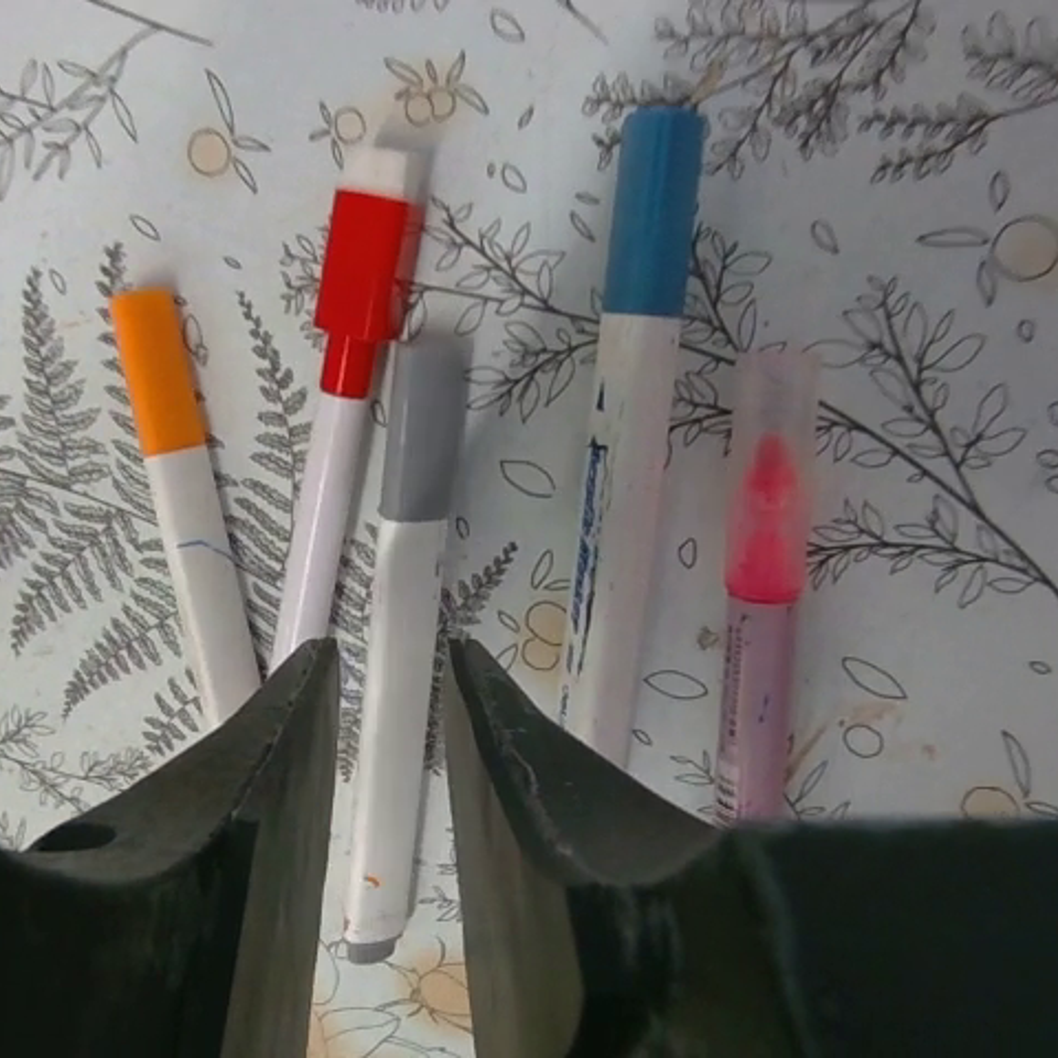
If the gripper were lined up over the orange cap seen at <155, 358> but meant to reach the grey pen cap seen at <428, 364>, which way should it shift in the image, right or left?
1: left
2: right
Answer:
2: right
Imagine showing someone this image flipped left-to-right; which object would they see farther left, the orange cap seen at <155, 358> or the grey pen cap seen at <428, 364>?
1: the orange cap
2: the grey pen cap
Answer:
2: the grey pen cap
